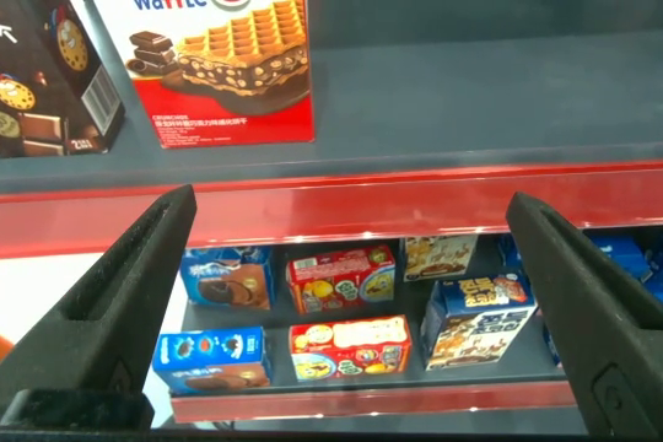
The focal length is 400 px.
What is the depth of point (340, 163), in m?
0.228
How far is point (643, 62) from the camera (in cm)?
29.8
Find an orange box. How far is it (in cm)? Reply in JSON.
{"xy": [345, 349], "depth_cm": 48.3}
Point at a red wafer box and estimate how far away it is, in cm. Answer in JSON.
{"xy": [337, 280], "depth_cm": 54.6}
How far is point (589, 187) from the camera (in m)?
0.229
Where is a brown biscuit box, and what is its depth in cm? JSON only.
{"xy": [22, 100], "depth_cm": 20.7}
